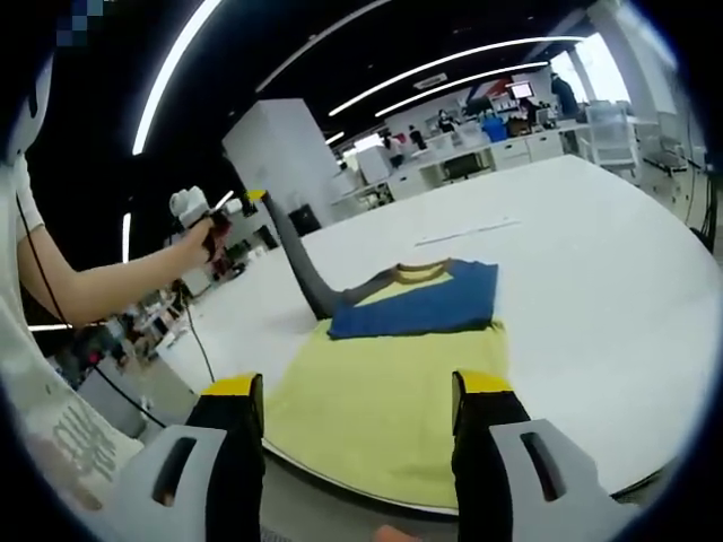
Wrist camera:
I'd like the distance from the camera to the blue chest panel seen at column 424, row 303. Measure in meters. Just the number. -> 0.403
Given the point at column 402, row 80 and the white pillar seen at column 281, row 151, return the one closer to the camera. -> white pillar seen at column 281, row 151
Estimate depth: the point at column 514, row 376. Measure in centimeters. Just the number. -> 20.7
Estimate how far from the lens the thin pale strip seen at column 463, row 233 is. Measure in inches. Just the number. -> 22.4
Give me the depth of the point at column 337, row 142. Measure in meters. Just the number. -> 6.100
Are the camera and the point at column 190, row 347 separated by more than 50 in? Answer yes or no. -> no
